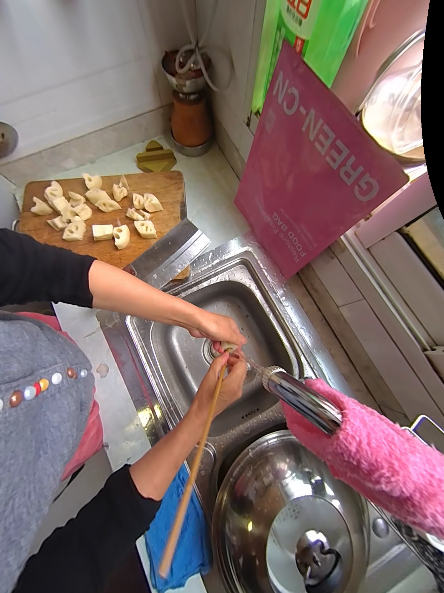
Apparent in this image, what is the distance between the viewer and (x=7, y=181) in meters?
0.532

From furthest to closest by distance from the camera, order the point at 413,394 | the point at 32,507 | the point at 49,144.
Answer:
the point at 49,144
the point at 413,394
the point at 32,507

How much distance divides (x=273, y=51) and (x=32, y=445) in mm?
611

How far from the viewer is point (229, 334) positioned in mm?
375

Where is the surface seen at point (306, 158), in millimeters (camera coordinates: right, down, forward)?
(140, -229, 339)

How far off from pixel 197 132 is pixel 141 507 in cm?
77.8

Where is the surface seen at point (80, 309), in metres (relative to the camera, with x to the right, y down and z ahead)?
(-0.341, 0.030, 0.490)

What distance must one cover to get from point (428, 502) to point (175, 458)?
300mm

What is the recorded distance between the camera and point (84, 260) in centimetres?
28.3

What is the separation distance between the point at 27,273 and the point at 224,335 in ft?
0.909

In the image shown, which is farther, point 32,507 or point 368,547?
point 368,547

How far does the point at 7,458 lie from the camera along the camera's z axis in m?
0.179

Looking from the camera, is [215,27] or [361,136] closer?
[361,136]

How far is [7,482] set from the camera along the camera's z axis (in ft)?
0.592

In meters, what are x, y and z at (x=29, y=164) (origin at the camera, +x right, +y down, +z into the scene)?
(-0.494, -0.338, 0.522)

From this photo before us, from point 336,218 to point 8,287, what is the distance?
0.454 metres

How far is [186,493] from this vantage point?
23.0cm

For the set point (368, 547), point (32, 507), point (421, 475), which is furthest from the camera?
point (368, 547)

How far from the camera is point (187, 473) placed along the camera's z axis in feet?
1.408

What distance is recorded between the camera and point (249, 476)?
0.401 m

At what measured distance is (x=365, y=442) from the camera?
131 mm

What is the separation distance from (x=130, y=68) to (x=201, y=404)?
2.422ft
